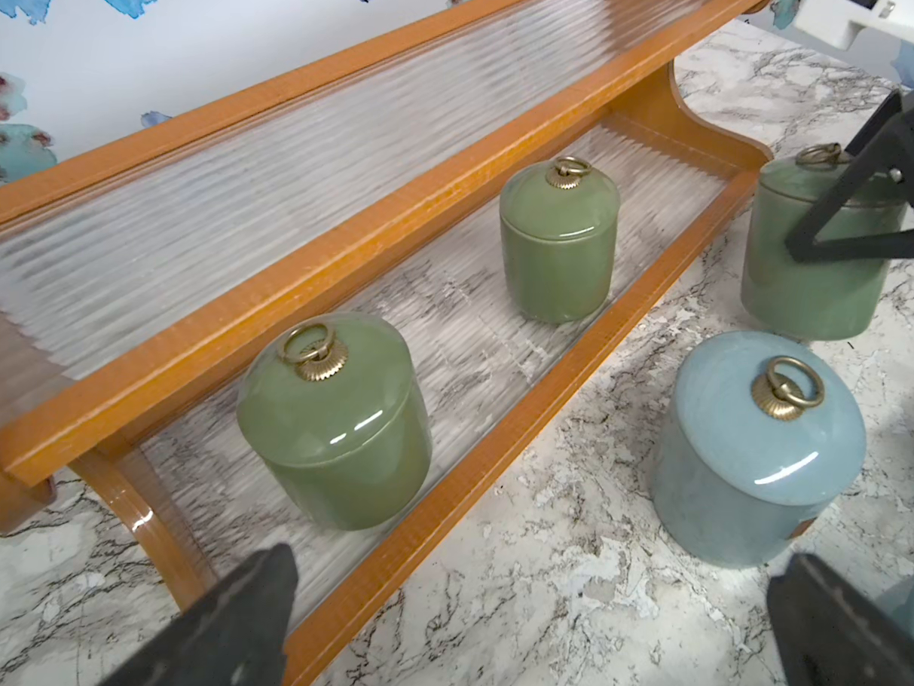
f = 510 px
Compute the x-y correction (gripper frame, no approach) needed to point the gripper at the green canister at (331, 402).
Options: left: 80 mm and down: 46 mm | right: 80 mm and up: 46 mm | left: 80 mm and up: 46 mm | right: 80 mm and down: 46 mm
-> left: 80 mm and down: 46 mm
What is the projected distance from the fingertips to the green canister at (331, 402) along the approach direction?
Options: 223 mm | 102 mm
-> 102 mm
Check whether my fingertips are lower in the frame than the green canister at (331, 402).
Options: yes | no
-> yes
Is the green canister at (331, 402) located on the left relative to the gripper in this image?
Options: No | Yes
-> Yes
